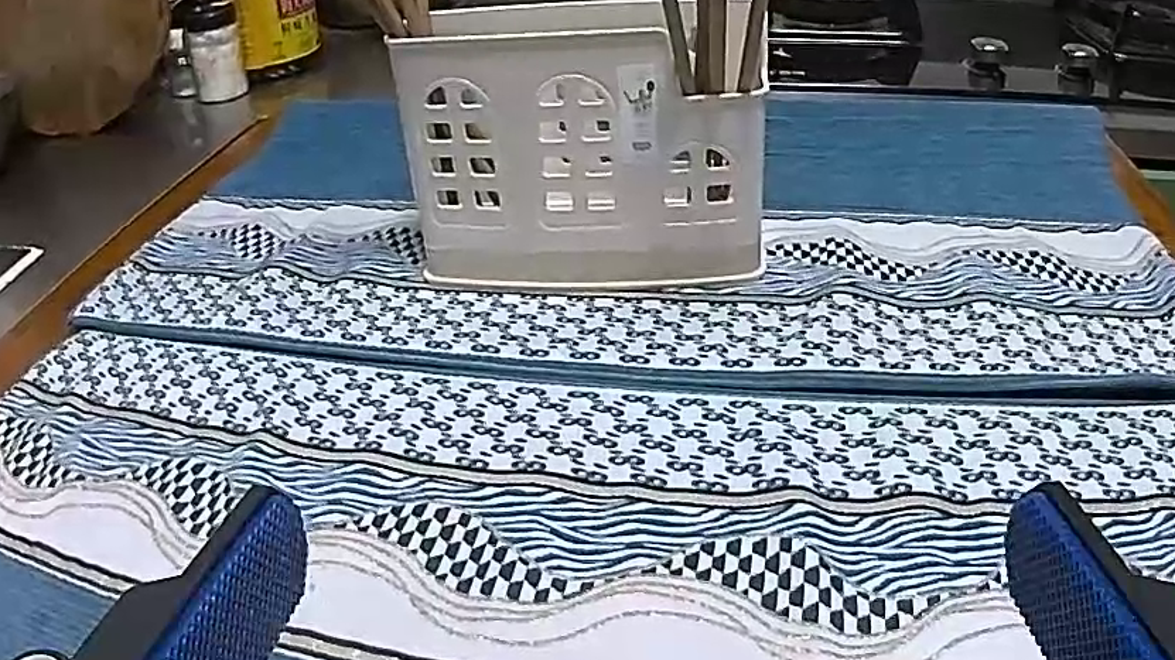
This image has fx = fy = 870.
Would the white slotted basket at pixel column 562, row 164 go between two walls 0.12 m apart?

no

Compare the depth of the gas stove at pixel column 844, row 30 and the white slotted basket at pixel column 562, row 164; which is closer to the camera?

white slotted basket

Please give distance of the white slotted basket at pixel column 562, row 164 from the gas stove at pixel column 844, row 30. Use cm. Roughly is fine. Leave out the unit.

61

